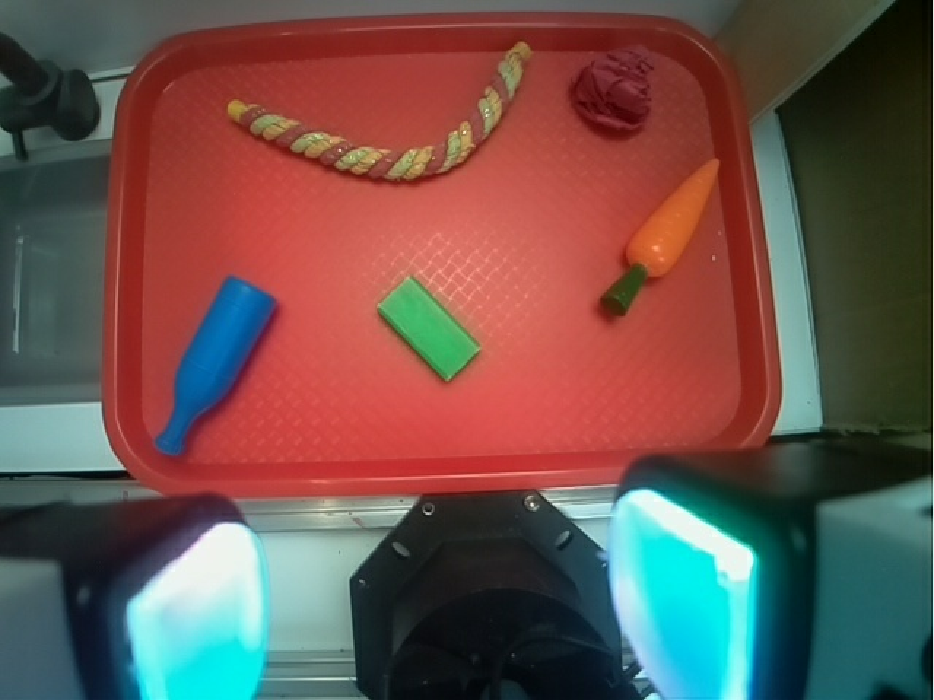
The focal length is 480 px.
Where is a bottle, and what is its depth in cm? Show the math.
Position in the image: (218, 362)
Endpoints: (163, 453), (254, 286)
Span in pixels = √((254 − 163)² + (453 − 286)²) = 190 px
Physical span ≈ 11.2 cm
Depth = focal length × physical span ÷ span in pixels = 480 × 11.2 ÷ 190 = 28.3 cm
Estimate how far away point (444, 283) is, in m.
0.296
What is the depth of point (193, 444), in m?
0.284
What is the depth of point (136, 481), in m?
0.287
